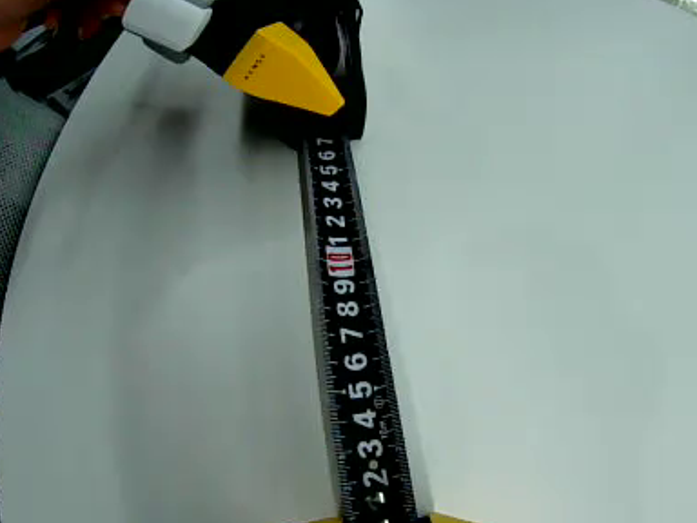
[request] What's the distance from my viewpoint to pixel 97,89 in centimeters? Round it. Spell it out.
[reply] twenty-eight centimetres
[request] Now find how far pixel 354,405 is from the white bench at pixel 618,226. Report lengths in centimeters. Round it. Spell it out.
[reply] sixteen centimetres
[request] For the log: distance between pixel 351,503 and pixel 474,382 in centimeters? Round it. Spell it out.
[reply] seven centimetres
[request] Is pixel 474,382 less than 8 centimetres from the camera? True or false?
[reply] false
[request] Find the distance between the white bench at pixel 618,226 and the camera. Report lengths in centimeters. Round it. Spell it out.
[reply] sixteen centimetres
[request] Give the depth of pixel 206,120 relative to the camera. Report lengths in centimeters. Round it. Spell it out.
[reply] twenty-two centimetres
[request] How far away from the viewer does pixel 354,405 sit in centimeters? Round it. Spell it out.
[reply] eleven centimetres
